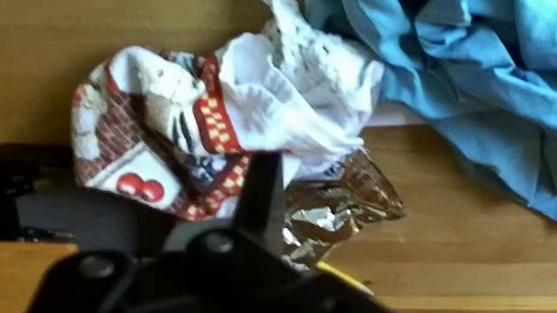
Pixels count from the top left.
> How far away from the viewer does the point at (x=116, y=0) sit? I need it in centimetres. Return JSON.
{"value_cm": 55.0}
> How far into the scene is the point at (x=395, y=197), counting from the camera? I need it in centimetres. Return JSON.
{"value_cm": 59.0}
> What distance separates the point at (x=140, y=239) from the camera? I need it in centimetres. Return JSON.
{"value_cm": 64.0}
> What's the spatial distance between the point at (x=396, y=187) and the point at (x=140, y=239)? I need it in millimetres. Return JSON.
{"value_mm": 238}
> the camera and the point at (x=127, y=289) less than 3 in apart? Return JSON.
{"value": false}
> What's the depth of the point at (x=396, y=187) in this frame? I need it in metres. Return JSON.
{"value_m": 0.618}
